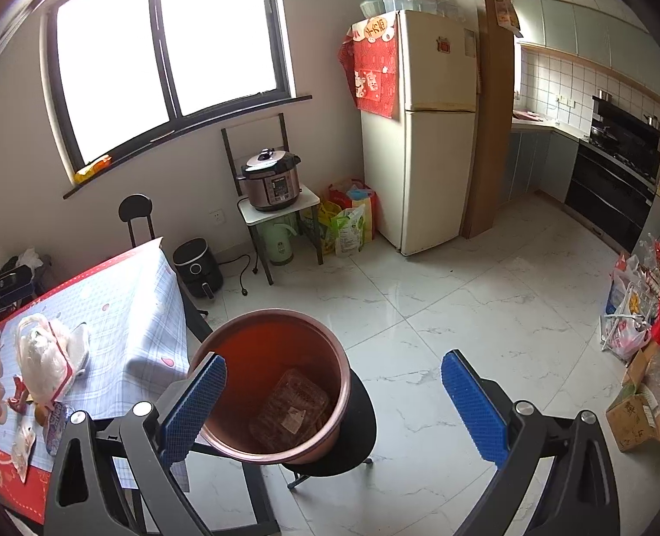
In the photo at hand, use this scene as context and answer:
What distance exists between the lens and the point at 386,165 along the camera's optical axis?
4.455 ft

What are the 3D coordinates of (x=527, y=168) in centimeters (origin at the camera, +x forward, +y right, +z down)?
(182.4, 179.9, -92.4)

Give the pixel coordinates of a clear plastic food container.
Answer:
[292, 411]

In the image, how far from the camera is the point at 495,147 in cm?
126.1

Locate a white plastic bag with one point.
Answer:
(44, 361)

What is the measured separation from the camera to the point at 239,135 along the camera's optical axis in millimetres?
1300

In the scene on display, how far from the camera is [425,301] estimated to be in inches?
51.46

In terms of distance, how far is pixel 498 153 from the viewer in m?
1.298

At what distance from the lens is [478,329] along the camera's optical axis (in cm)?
112.7

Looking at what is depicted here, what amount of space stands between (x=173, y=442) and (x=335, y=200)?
1.643 metres

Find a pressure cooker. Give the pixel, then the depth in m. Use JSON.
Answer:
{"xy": [272, 181], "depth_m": 1.161}

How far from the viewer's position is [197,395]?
0.270ft

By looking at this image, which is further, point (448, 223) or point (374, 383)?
point (448, 223)

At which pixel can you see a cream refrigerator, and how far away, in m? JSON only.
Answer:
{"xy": [433, 161], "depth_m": 1.200}

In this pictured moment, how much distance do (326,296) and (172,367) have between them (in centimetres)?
107.5

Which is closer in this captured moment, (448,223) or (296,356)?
(296,356)

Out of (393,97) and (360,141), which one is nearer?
(393,97)

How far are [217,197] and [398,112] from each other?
3.630 ft

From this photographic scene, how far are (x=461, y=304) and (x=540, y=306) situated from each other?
0.523 m

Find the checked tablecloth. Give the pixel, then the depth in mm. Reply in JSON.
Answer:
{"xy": [129, 309], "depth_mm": 416}

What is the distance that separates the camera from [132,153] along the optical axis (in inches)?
40.89

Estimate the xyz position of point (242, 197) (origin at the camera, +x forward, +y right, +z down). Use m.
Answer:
(1.518, -0.526, -0.425)

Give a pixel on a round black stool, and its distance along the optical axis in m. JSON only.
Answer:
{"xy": [359, 426], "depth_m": 0.500}
